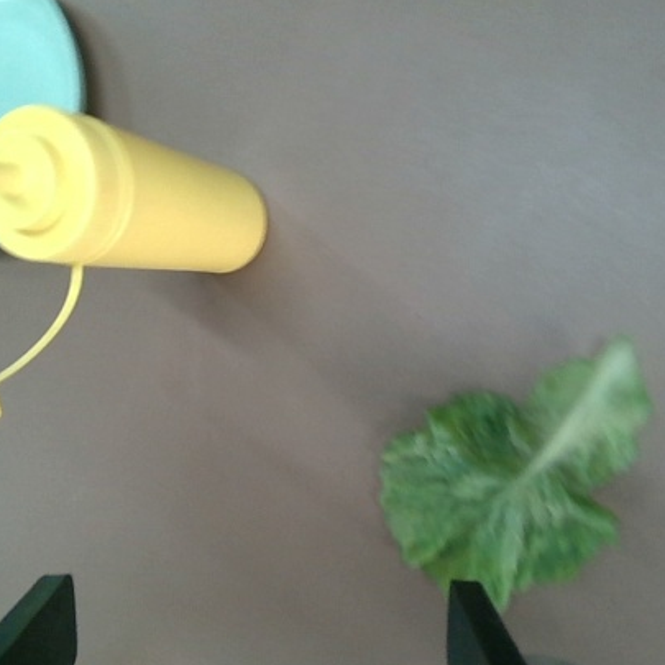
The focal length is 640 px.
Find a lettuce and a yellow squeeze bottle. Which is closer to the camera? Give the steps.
Lettuce: at (490, 504), depth ≈ 34.7 cm
Yellow squeeze bottle: at (77, 192), depth ≈ 24.8 cm
Depths: 24.8 < 34.7
Closer: yellow squeeze bottle
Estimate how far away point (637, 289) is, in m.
0.323
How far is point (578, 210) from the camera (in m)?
0.329
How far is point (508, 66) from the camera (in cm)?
33.5
